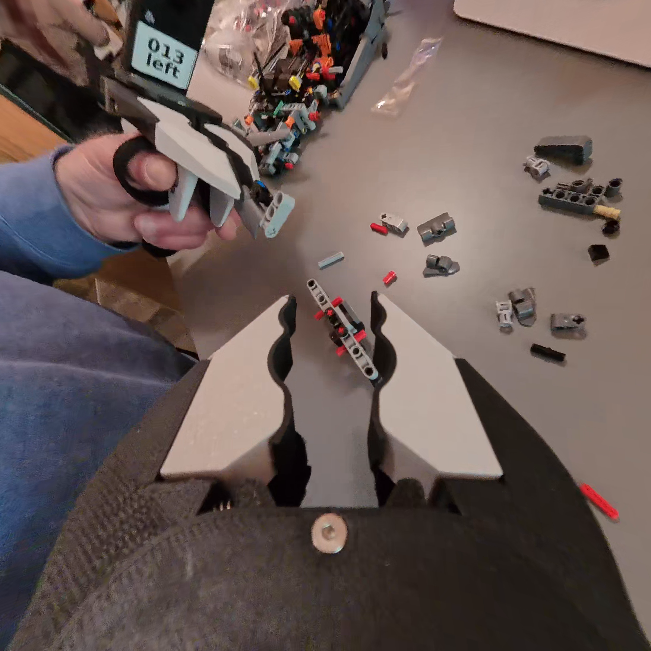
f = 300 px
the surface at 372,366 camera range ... 18cm
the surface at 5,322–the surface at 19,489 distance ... 11cm
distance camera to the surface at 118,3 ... 175cm
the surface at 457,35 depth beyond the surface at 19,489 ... 12cm
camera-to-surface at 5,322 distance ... 20cm
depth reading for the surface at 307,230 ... 28cm
